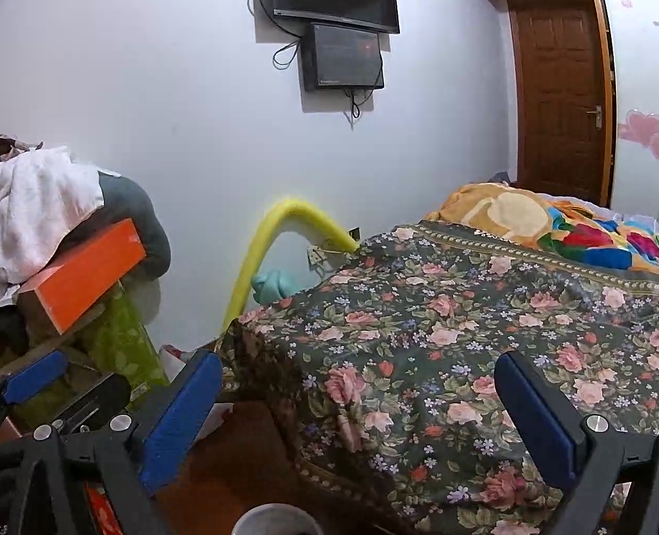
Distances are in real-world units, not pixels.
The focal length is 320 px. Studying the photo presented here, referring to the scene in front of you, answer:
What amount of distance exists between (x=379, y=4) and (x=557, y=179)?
86.15 inches

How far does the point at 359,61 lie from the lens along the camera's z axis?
1201 millimetres

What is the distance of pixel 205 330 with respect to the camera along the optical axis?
1198 mm

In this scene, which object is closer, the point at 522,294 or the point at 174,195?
the point at 522,294

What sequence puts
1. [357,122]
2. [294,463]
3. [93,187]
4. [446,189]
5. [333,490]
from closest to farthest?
[333,490], [294,463], [93,187], [357,122], [446,189]

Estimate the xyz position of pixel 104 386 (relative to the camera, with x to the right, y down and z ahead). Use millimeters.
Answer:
(-105, 54, 115)

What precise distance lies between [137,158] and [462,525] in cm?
118.9

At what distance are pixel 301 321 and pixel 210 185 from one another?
2.348ft

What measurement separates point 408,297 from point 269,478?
0.64 m

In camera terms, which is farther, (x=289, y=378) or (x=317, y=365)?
(x=289, y=378)

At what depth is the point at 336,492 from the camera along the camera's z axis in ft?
1.38

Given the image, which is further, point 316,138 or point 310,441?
point 316,138

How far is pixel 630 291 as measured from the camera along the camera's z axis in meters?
0.44

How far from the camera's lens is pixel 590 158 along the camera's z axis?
6.408 feet

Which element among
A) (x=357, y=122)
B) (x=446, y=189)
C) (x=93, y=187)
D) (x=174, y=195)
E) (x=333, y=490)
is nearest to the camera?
(x=333, y=490)

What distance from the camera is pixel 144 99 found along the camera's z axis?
2.702 ft

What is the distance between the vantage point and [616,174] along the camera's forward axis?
1.42 m

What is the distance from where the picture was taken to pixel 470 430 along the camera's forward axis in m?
0.34

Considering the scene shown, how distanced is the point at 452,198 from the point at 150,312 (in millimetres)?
1100

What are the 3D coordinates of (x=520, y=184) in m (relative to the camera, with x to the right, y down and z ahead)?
(1.795, -0.795, 2.616)

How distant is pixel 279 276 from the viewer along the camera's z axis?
1.11 m

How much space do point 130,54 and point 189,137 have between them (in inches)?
15.03

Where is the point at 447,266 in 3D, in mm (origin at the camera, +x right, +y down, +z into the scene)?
(279, -1, 734)
